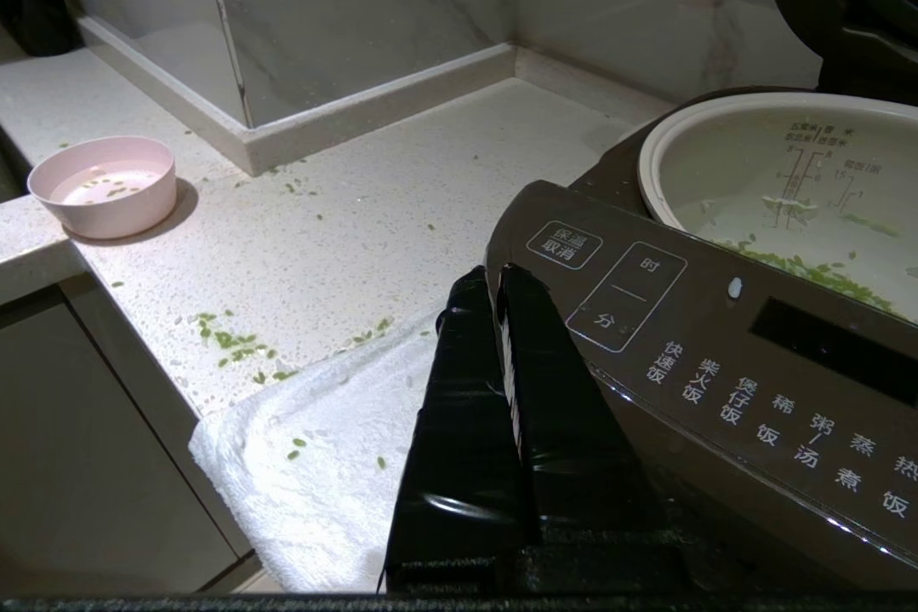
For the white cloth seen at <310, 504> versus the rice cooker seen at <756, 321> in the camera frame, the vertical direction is down.
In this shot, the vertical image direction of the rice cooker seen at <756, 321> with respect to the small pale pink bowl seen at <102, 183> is down.
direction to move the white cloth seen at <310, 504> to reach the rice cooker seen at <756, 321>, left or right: right
